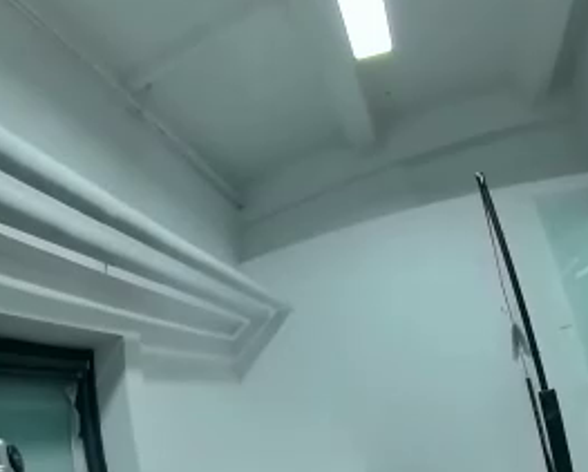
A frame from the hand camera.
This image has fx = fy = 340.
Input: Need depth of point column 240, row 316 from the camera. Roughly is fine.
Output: 247 cm
